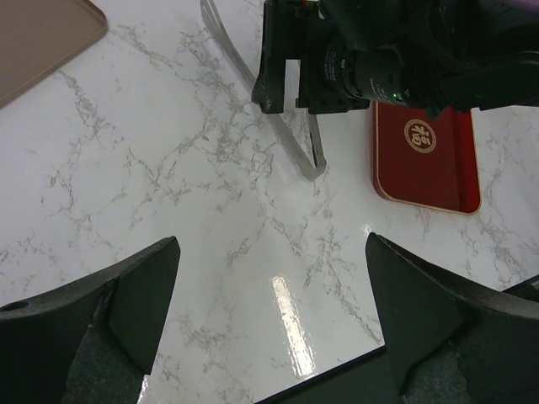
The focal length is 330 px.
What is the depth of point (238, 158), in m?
0.404
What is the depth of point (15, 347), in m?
0.056
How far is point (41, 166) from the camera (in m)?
0.343
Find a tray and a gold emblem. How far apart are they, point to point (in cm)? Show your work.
Tray: at (425, 159), depth ~ 48.0 cm
Gold emblem: at (419, 135), depth ~ 49.1 cm
Offset across the image ~ 3.8 cm
Depth offset = 49.1 - 48.0 = 1.1 cm
Total distance = sqrt(offset across the image**2 + depth offset**2) = sqrt(3.8**2 + 1.1**2) = 4.0 cm
